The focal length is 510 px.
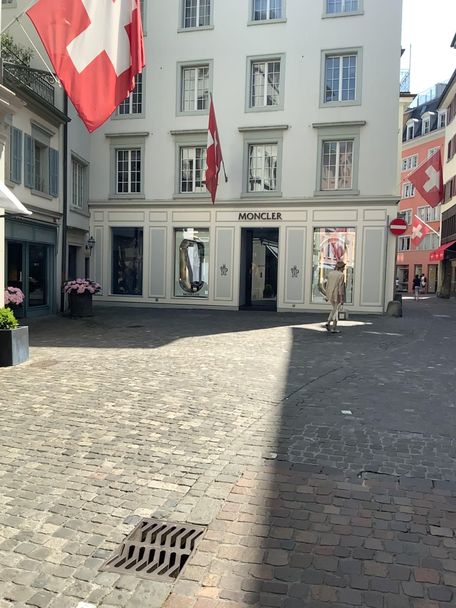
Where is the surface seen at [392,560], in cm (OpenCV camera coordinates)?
(78, 123, 242)

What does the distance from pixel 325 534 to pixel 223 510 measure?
613mm

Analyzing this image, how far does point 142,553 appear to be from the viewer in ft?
8.40

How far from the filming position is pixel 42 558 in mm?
2439

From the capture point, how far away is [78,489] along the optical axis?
3180 millimetres

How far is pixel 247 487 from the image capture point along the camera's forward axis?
326cm

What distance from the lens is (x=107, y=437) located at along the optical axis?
4.12 m

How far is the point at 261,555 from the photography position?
249 centimetres

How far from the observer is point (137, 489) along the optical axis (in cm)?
323

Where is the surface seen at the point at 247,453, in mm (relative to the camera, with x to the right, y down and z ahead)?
(136, 1146, 3844)

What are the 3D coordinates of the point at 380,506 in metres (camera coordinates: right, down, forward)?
(0.89, 1.20, 2.99)

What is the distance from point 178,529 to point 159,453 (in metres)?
1.08

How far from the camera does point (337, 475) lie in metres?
3.45

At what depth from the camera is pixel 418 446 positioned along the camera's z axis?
155 inches
